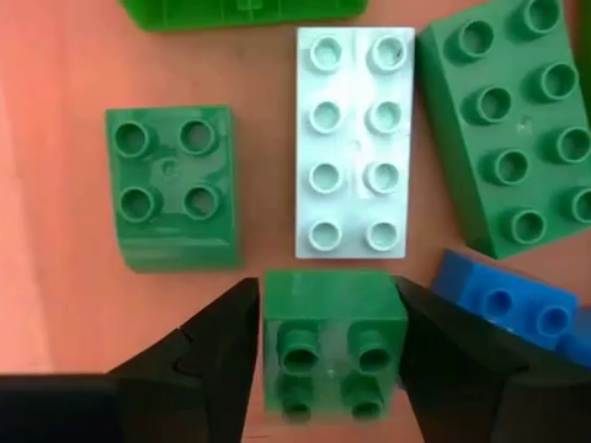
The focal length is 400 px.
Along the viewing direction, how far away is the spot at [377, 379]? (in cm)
About 9.0 cm
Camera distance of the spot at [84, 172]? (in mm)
About 120 mm
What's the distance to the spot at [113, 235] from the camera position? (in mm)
About 123 mm
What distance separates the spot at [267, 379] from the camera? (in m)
About 0.089 m
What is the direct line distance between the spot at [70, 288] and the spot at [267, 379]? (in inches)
About 3.0 in
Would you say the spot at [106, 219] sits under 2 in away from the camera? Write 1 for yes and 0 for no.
0
